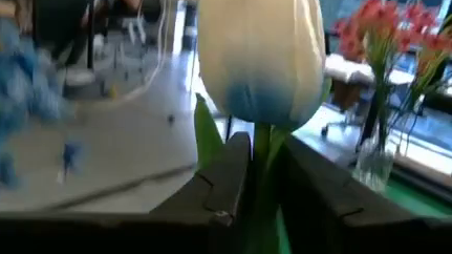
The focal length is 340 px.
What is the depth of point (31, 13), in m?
2.90
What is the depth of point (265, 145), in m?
0.09
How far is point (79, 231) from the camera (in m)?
0.04
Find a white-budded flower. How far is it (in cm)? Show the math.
Pixel: (261, 50)
Opposite edges: (198, 28), (322, 28)
Size in pixels = 322 − 198 = 124 px
Real size ≈ 3.3 cm
Distance = focal length × real size ÷ size in pixels = 340 × 3.3 ÷ 124 = 9.0 cm
